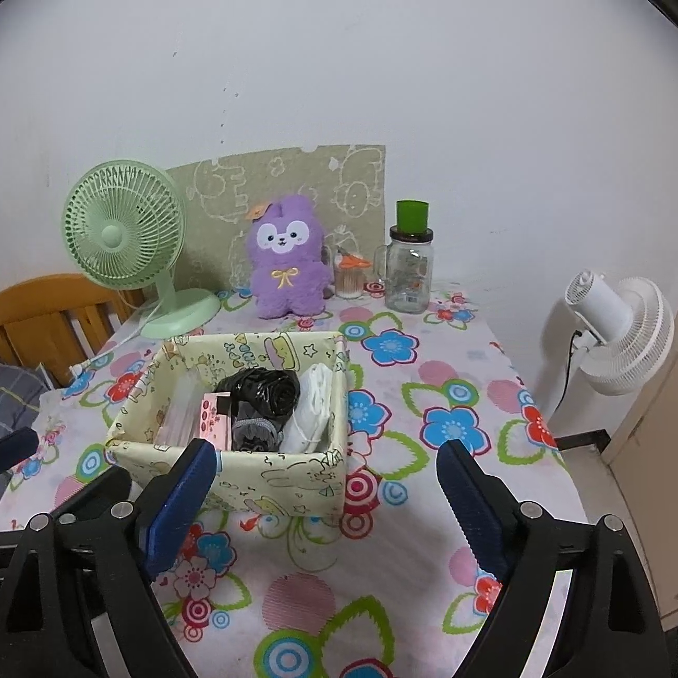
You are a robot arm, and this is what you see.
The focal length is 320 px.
Q: The pale yellow patterned fabric box or the purple plush toy, farther from camera? Reply in plain English.
A: Farther: the purple plush toy
Q: Let's figure out how wide the purple plush toy is. Give it in cm. Reply in plain English.
A: Something like 12.2 cm.
